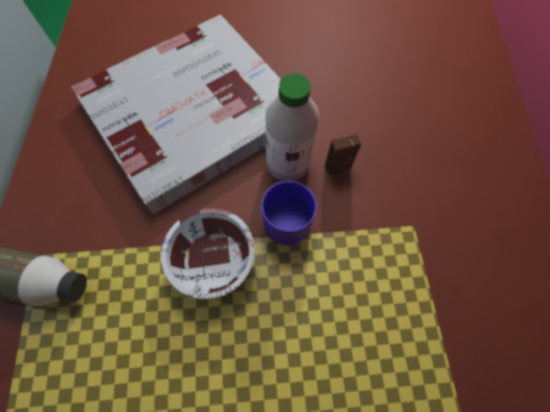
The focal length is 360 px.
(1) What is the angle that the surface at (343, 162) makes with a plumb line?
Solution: around 0 degrees
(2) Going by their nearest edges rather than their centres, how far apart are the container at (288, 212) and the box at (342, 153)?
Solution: around 55 millimetres
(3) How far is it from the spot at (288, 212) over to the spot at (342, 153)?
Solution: around 94 millimetres
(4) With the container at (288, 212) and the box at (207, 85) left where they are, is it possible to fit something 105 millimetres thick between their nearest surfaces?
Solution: no
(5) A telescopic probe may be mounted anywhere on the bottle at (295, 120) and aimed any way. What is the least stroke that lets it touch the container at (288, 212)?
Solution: around 28 millimetres
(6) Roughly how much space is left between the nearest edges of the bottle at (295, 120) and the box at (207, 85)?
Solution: around 8 millimetres
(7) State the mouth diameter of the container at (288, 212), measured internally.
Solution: around 56 millimetres
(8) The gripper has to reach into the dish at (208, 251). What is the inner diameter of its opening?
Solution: around 87 millimetres
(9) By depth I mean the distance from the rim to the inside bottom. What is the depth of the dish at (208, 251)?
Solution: around 35 millimetres
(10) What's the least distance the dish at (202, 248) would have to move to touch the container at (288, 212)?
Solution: around 19 millimetres
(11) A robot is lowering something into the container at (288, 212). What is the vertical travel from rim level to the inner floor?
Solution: around 52 millimetres
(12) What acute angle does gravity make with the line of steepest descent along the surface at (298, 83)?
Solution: around 90 degrees
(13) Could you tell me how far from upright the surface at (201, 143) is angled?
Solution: around 90 degrees
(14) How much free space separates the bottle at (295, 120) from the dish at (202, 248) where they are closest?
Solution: around 81 millimetres
